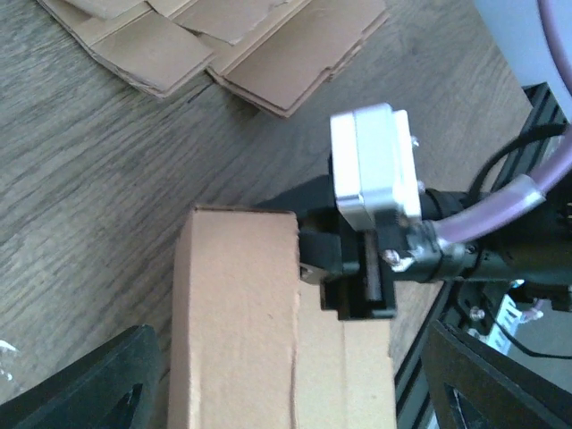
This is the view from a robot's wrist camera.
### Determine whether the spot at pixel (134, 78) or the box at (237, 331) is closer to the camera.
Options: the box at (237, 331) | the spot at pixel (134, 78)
the box at (237, 331)

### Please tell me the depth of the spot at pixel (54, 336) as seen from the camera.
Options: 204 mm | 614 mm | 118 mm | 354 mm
204 mm

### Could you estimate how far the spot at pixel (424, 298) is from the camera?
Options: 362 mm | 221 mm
362 mm

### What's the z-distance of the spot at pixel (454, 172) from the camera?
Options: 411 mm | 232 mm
411 mm

